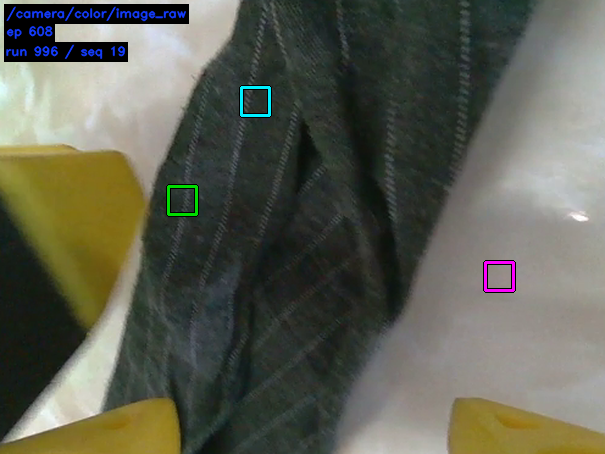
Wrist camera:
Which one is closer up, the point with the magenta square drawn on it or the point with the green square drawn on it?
the point with the magenta square drawn on it
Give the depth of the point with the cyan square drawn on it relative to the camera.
0.123 metres
